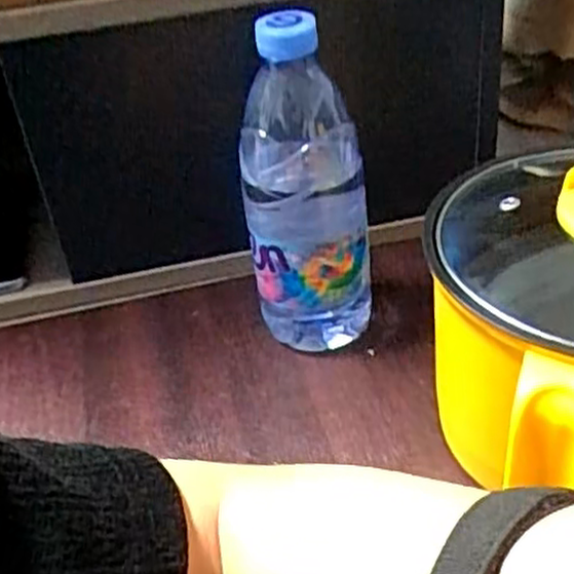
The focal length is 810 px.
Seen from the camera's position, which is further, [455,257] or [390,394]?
[390,394]

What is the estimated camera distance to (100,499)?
28.4 cm

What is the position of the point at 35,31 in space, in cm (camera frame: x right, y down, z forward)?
(-14.8, -15.0, 48.3)

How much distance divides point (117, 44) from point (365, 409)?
0.894 feet

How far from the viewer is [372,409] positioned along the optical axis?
46.2cm

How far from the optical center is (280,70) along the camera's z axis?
0.430 metres

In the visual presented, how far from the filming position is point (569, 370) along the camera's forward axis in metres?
0.301

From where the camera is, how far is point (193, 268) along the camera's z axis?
1.884 ft

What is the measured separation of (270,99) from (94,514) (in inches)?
10.52

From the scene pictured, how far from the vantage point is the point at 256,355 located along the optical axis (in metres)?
0.518

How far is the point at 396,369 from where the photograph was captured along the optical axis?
48.3 cm

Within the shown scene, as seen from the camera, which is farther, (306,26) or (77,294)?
(77,294)

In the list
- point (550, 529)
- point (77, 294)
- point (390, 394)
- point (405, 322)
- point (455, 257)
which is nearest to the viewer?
point (550, 529)

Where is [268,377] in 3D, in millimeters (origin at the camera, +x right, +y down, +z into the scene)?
(-11, 56, 495)

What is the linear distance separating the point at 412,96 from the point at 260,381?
0.271 metres

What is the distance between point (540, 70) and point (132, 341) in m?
0.408

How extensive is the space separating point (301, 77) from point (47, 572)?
0.295 meters

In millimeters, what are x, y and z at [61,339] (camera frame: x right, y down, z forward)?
(-155, 36, 561)

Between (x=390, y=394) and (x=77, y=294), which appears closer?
(x=390, y=394)

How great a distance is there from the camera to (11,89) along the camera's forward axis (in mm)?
517

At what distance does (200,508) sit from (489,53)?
35.2cm

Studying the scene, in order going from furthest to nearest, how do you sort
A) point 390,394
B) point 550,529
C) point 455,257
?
point 390,394 > point 455,257 > point 550,529

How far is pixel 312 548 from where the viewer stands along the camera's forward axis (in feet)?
0.922
